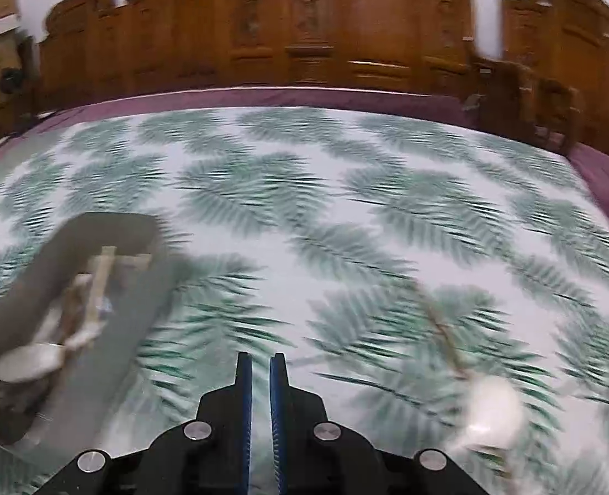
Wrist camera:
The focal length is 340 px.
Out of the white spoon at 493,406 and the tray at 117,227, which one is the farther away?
That would be the tray.
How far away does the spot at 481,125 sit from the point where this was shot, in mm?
It's roughly 843 millimeters from the lens.
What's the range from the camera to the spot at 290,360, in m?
Close to 0.219 meters.
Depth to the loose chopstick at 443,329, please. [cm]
Close to 23.7 centimeters.
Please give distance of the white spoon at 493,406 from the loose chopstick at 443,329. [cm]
That's roughly 7.6 centimeters.
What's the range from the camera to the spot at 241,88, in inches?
45.5 inches.
